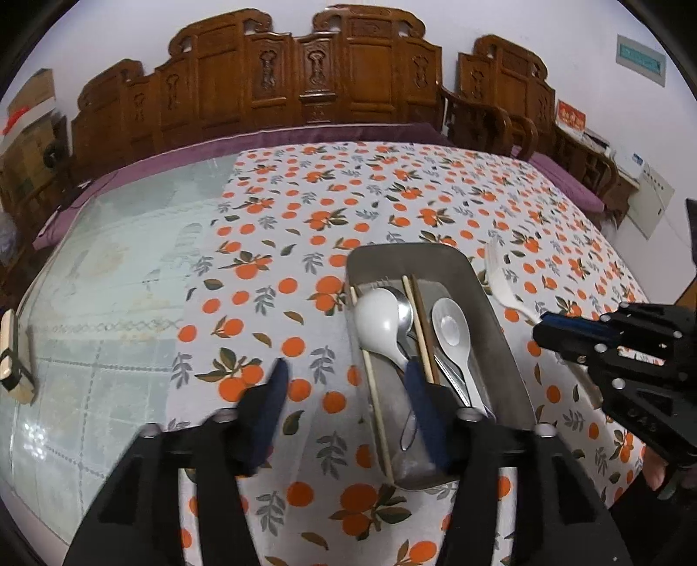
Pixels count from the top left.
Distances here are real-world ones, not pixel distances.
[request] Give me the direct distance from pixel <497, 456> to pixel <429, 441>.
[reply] 28 mm
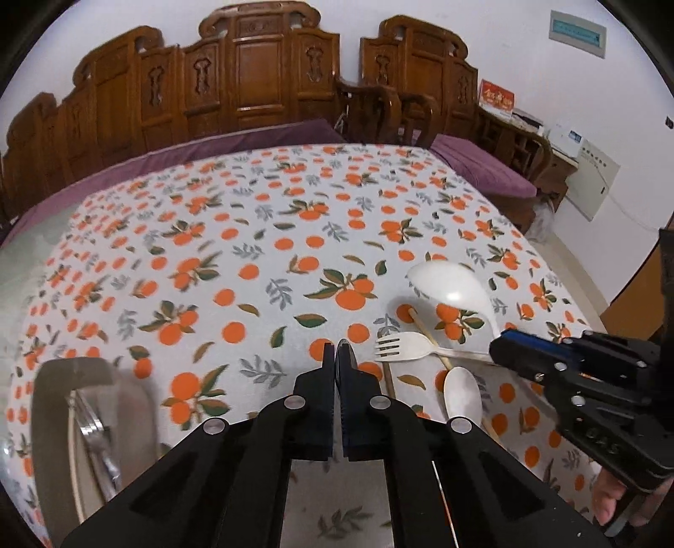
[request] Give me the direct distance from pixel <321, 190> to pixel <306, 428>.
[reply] 350 mm
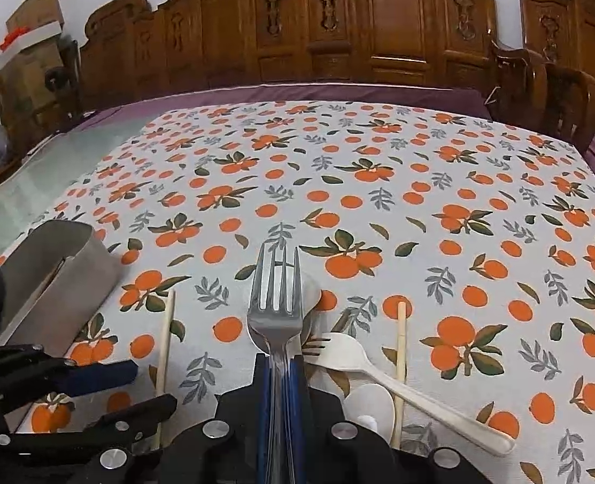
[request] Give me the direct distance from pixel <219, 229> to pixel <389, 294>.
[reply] 168 mm
